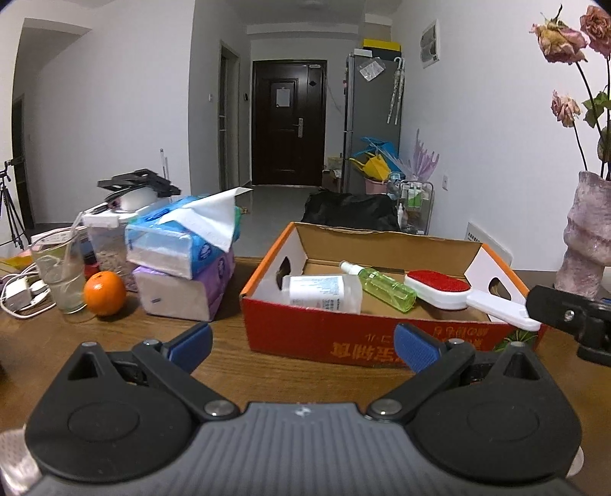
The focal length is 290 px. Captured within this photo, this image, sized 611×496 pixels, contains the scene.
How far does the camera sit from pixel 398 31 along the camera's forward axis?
2.279m

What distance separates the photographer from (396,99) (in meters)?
2.446

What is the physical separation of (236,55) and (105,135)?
2087 millimetres

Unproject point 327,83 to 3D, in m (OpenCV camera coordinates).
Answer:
(0.357, -2.658, 3.864)

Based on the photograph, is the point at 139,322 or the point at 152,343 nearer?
the point at 152,343

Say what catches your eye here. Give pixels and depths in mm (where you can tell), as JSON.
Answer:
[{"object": "clear bottle", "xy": [324, 292]}, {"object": "lint brush", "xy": [439, 290], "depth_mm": 311}, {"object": "green spray bottle", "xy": [383, 284], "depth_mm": 375}, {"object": "cardboard box", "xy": [382, 339], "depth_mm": 250}]

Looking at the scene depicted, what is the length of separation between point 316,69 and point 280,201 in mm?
2256

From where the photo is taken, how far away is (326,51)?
3.619 m

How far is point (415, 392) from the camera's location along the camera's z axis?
65mm

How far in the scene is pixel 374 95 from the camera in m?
2.454

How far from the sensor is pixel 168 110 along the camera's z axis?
2143mm

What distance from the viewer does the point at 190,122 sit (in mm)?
2275

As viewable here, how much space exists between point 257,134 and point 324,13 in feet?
7.300

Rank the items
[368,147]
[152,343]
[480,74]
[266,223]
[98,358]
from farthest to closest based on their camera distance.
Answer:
[266,223] → [368,147] → [480,74] → [152,343] → [98,358]

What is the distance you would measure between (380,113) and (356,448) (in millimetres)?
2970

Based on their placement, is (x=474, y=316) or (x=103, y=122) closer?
(x=474, y=316)

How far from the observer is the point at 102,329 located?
292 mm

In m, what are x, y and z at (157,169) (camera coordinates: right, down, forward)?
(-1.387, -0.803, 2.369)
